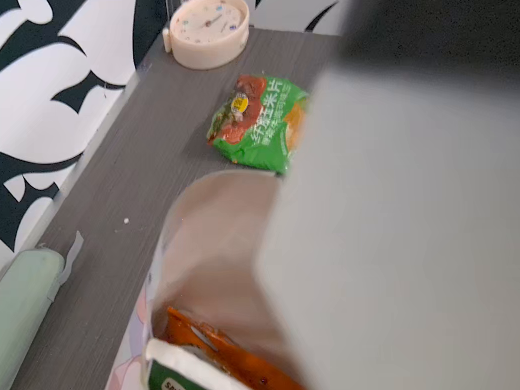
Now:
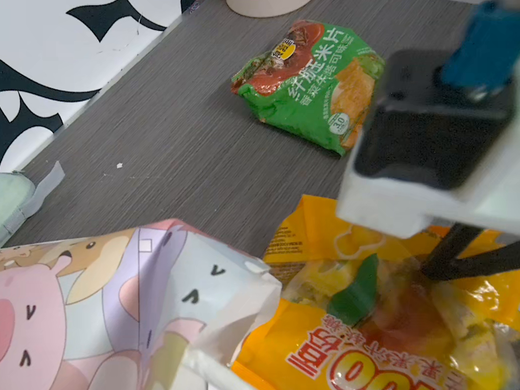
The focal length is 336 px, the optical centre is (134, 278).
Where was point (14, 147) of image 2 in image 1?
[24, 221]
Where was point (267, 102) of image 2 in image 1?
[237, 147]
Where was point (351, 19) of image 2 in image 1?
[280, 61]
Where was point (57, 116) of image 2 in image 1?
[53, 185]
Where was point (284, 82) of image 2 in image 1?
[247, 130]
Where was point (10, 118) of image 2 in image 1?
[19, 198]
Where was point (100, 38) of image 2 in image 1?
[78, 110]
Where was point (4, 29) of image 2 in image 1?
[6, 129]
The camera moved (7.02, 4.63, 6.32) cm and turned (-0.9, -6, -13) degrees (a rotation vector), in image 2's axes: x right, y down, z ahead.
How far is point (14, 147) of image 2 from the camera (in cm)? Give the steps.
In image 1: (24, 221)
Lens distortion: small, but non-square pixels can throw off triangulation
Estimated depth ≈ 43.7 cm
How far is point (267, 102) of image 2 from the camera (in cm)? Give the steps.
In image 1: (237, 147)
Lens distortion: small, but non-square pixels can throw off triangulation
Estimated depth ≈ 34.9 cm
